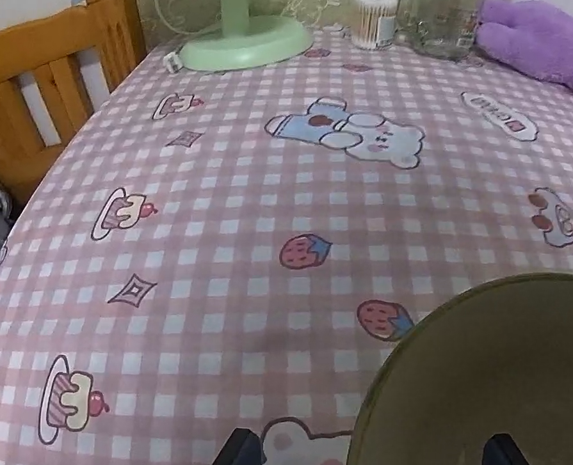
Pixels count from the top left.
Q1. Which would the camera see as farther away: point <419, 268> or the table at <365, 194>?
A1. The table at <365, 194> is the farther one.

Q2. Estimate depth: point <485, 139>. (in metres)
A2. 0.32 m.

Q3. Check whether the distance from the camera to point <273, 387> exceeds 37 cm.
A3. no

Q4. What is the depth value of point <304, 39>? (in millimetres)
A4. Its depth is about 465 mm.

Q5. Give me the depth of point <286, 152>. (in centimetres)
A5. 31 cm or so.

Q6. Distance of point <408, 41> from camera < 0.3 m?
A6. no

